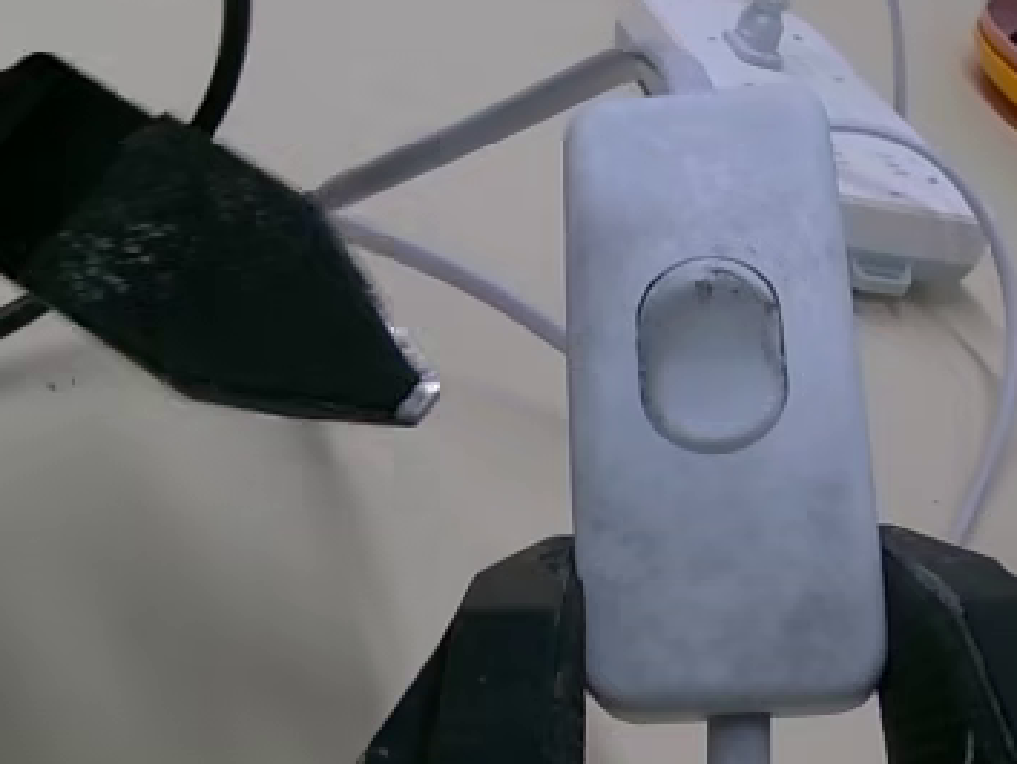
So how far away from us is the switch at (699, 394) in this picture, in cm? Roughly 9.3 cm.
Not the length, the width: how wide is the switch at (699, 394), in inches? 0.5 in or so.
